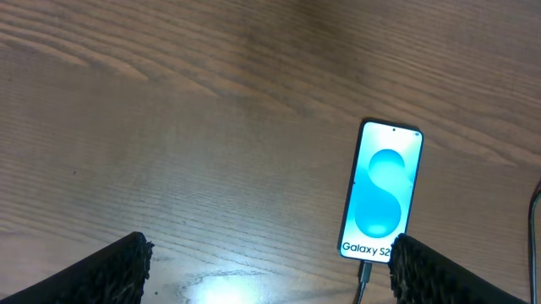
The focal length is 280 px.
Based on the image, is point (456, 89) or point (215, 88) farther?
point (456, 89)

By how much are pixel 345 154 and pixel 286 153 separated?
0.219 ft

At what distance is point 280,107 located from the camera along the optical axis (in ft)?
0.989

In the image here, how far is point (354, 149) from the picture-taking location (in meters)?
0.312

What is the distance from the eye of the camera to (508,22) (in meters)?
0.331

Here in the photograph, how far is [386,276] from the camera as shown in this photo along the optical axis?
0.320m

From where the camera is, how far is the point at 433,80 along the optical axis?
0.321 m

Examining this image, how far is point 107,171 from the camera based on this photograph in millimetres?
283

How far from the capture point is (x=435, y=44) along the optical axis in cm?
32.1

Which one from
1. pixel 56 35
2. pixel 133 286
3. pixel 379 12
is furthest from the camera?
pixel 379 12

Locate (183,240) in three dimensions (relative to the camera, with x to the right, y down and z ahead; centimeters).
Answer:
(-9.6, 9.4, 29.3)

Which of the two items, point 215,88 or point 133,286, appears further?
point 215,88

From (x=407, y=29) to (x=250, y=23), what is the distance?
0.597 feet

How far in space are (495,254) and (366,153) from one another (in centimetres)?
21.4

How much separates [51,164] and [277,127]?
23.6cm

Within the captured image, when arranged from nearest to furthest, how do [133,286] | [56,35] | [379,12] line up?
[133,286] → [56,35] → [379,12]

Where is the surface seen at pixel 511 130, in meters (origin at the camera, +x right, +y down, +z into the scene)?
(0.295, -0.027, 0.335)

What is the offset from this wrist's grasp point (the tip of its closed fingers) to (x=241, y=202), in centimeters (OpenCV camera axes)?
(-3.3, 2.0, 20.4)

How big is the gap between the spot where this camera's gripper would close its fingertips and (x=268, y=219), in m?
0.212

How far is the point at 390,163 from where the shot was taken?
308 millimetres

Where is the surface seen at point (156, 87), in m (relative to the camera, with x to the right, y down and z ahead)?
(-0.121, -0.068, 0.287)

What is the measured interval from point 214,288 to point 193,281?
0.079 ft

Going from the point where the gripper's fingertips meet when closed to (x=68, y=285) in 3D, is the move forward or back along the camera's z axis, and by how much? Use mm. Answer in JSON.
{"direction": "back", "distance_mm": 35}

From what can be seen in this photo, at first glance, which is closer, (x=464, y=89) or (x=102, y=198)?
(x=102, y=198)

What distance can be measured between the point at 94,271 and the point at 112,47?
28.1 centimetres

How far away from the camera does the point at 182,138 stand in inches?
11.44

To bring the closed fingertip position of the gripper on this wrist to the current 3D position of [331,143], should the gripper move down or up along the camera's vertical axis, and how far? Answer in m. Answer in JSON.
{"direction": "up", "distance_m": 0.044}
